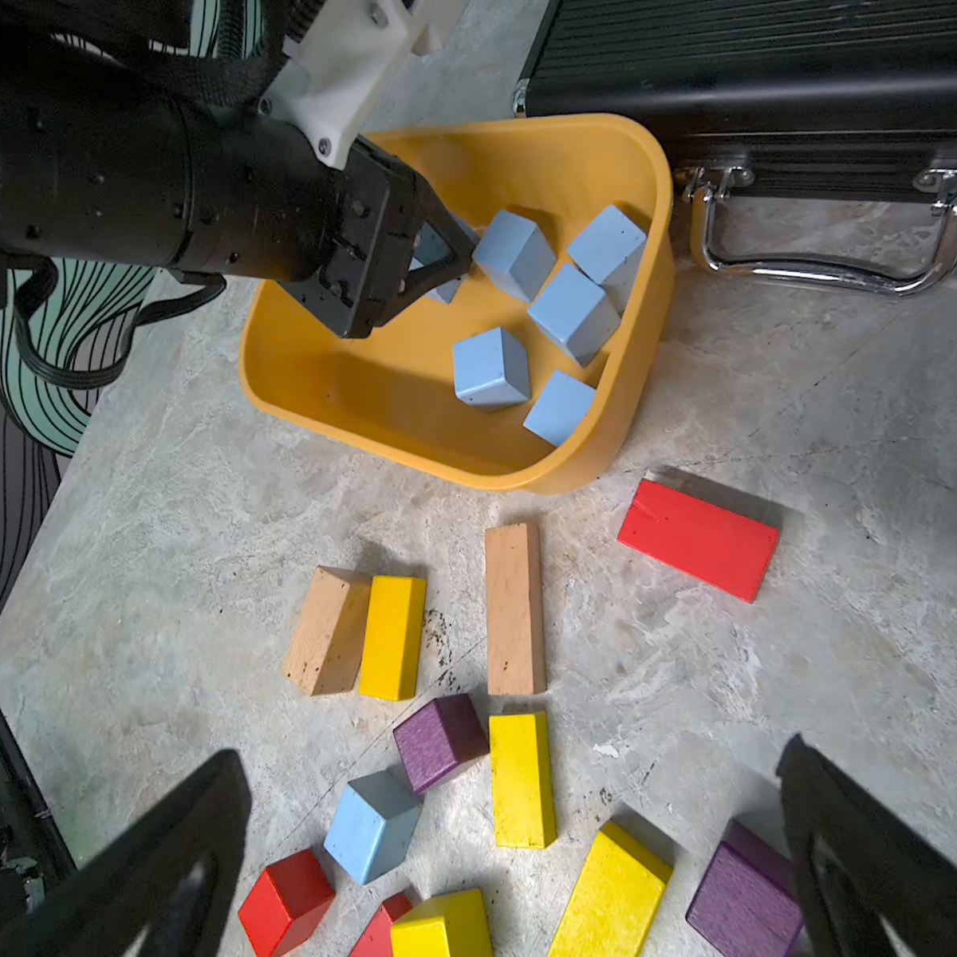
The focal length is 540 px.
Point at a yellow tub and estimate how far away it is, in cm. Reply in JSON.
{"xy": [368, 390], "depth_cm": 34.8}
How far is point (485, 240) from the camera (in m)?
0.297
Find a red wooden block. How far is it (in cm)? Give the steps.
Location: (718, 546)
Edge pixels: (684, 572), (711, 505)
Size in pixels = √((711 - 684)² + (572 - 505)²) = 72 px
Real size ≈ 2.9 cm
Distance from the camera = focal length · real size / size in pixels = 540 · 2.9 / 72 = 21.8 cm
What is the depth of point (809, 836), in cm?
9.0
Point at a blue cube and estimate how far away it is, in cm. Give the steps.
Location: (378, 812)
Edge pixels: (335, 813), (410, 841)
Size in pixels = √((410 - 335)² + (841 - 813)²) = 80 px
Real size ≈ 3.9 cm
Distance from the camera = focal length · real size / size in pixels = 540 · 3.9 / 80 = 26.3 cm
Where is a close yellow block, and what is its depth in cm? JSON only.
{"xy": [623, 882], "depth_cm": 20.9}
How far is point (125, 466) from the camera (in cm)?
46.5
